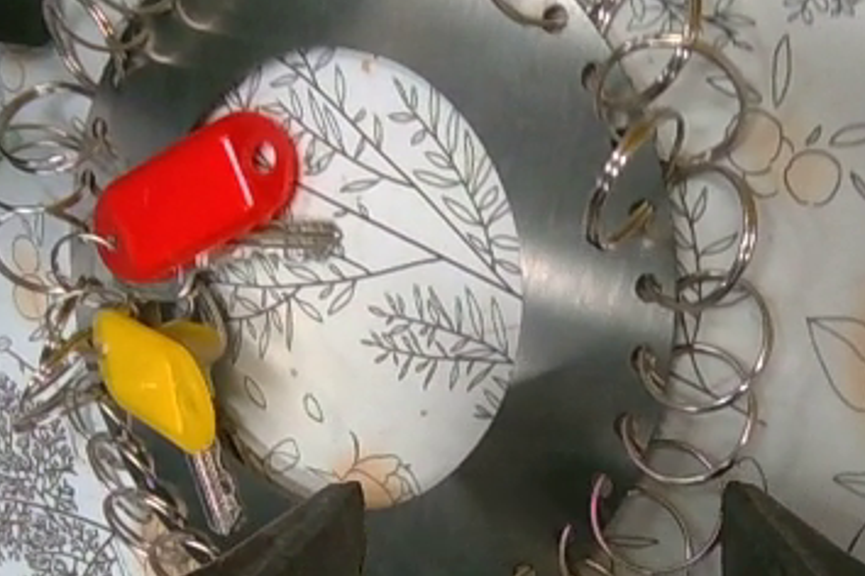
Relative to the red-tagged key @ <230, 176>, is steering to the left a move away from or toward it? toward
A person stands in front of the camera, facing it. Which of their hands, right or left, is farther from the yellow-tagged key @ <152, 377>? left
If you slide a card upward over the picture from the bottom, which of the yellow-tagged key @ <152, 377> or the red-tagged key @ <230, 176> disappears sooner? the yellow-tagged key
